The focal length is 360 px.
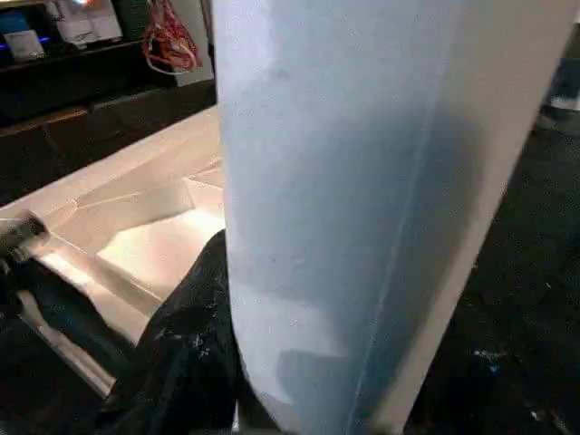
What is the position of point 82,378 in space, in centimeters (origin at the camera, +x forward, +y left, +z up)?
(18.1, 10.8, -8.3)

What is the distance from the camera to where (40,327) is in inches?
8.19

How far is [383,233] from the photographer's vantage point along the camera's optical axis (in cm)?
4.8

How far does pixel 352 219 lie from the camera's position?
4.7 centimetres

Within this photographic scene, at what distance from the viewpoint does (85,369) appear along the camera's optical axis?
7.30 inches

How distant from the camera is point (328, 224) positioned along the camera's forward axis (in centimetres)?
4.8

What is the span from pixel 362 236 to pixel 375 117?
0.053 feet

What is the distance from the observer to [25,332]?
206 mm

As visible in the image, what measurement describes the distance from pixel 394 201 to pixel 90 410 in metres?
0.188

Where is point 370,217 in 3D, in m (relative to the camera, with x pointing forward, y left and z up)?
(0.047, -0.010, 0.000)

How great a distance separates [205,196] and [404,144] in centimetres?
26.0

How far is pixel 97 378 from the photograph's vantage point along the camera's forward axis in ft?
0.593

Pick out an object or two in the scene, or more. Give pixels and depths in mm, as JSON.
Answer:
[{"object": "leg", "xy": [362, 207], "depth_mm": 46}]

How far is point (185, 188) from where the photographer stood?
29.6cm
